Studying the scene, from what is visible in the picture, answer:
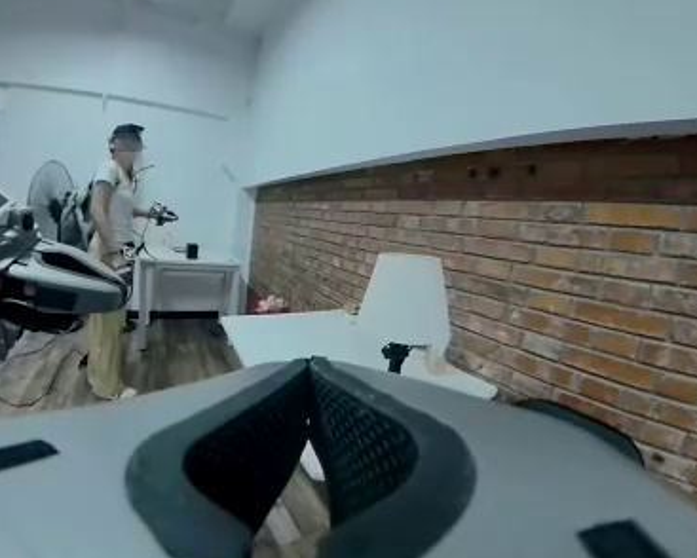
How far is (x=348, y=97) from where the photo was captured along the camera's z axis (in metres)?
1.127

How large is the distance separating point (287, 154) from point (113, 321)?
4.838ft

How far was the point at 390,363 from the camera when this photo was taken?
70.2 cm

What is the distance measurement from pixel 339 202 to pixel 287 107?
0.851 m

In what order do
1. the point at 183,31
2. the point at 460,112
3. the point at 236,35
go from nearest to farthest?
the point at 460,112
the point at 183,31
the point at 236,35

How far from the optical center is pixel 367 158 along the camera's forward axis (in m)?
1.052

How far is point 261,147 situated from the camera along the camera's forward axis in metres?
2.096

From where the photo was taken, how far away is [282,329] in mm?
1086

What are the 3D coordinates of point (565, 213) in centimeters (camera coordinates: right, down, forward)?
(56.1, -14.2, 64.7)

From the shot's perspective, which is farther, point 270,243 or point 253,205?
point 253,205

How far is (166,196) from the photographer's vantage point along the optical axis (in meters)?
2.226

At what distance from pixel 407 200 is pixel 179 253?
194.2cm

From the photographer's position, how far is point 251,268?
8.710 ft

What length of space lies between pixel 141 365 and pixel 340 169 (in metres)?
1.892

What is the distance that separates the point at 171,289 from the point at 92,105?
1868 mm

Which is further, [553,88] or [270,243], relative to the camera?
[270,243]

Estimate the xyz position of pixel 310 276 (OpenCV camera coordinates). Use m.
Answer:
(-0.226, -0.014, 1.719)

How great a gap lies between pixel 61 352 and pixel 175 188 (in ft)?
5.453

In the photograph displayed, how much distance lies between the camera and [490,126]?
646mm

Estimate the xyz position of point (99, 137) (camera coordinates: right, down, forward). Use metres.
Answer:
(-2.173, -1.140, 1.753)

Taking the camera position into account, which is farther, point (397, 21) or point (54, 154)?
point (54, 154)

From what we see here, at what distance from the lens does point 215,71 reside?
2.144m

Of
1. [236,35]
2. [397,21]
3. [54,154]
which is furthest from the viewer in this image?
[236,35]
